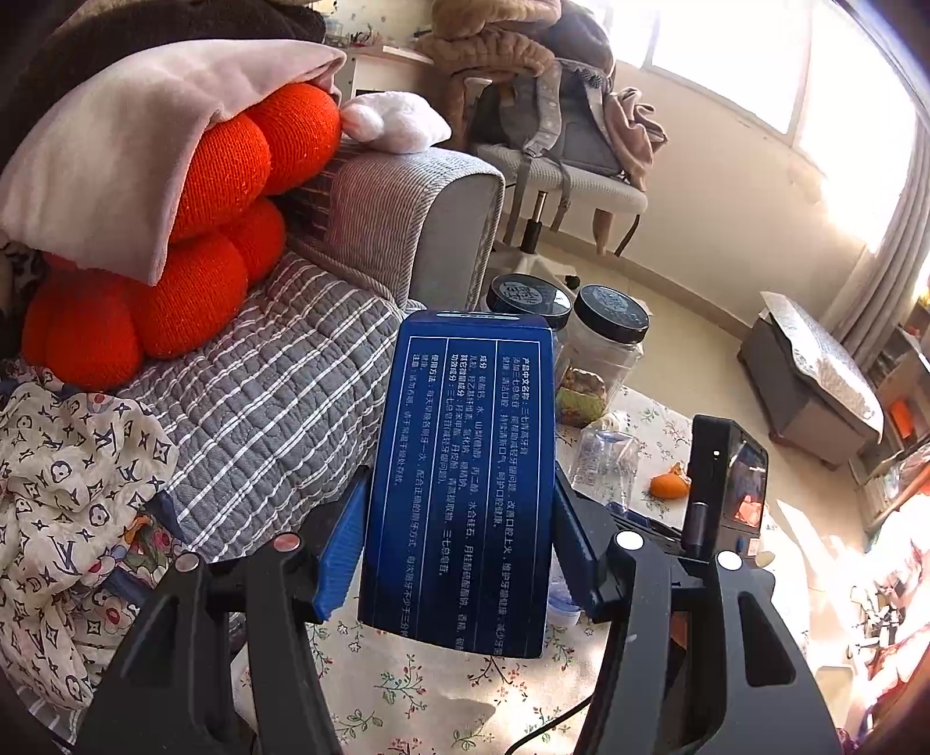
Looking through the camera, the blue box is about 10cm away.
The span of the blue box from edge to edge is 6cm.
